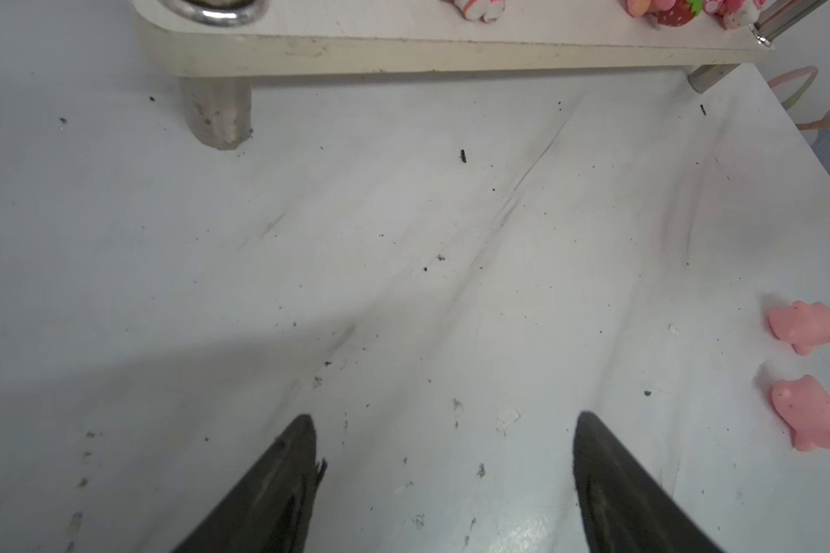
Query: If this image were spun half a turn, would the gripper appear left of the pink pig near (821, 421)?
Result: No.
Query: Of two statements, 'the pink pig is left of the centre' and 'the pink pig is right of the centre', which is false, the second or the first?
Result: The first.
